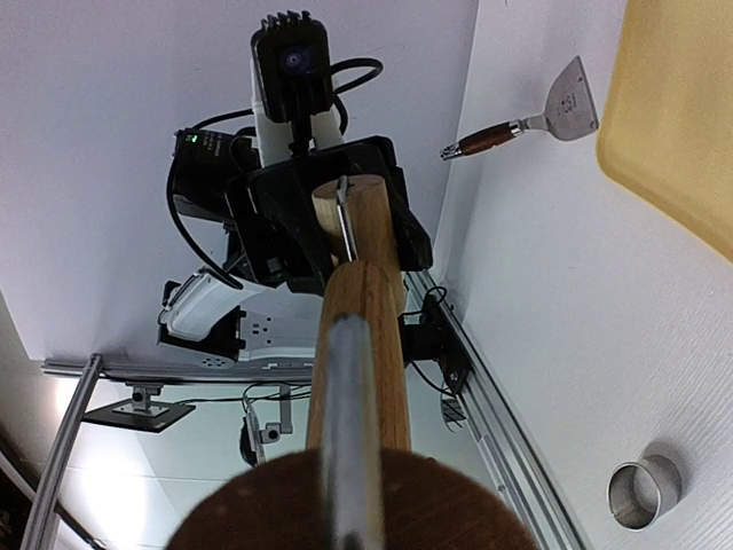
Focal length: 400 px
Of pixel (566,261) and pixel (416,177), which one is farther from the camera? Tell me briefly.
Pixel (416,177).

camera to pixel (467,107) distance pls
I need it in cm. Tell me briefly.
It's roughly 59.6 cm from the lens.

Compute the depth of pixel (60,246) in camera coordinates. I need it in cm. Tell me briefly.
Its depth is about 64.4 cm.

